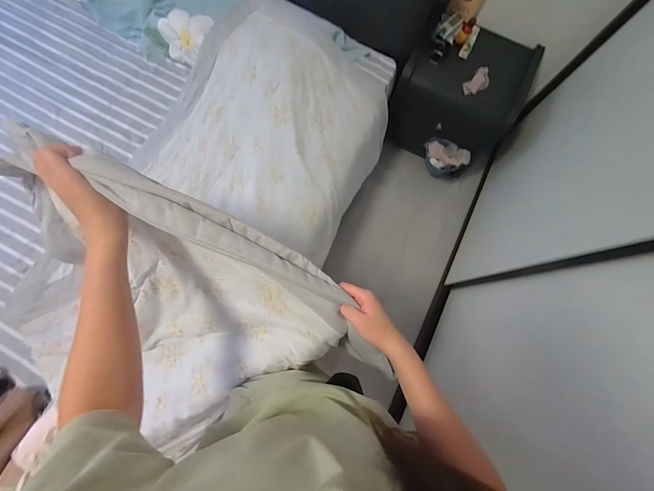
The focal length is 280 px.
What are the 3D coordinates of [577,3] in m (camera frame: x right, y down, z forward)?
(0.933, -0.901, 1.043)

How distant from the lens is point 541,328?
2.365 feet

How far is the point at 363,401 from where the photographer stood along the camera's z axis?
40.7 cm

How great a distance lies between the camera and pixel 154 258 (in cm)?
48.0

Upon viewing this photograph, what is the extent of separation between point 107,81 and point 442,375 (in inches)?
64.76

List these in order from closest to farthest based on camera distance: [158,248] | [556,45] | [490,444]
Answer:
[158,248] → [490,444] → [556,45]

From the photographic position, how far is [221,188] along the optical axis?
0.91 meters

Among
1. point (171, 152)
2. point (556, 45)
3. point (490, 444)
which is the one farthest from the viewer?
point (556, 45)

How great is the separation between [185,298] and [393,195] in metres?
1.29

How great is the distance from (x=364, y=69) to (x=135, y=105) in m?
0.84

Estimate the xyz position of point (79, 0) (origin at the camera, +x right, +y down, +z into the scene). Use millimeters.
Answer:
(-918, -905, 1037)

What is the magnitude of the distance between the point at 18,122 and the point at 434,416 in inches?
59.71

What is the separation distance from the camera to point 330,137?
3.134ft

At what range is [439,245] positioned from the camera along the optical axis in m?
1.47

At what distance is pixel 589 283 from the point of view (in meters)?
0.64

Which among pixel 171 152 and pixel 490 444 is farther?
pixel 171 152

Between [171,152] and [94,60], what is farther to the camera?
[94,60]

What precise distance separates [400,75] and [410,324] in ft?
3.59

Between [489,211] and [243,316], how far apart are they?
1091 millimetres

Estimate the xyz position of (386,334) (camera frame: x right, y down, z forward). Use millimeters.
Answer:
(81, 121, 384)

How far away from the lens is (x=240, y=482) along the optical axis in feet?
0.71

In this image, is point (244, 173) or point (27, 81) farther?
point (27, 81)

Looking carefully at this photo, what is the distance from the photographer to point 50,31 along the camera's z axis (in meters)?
1.10
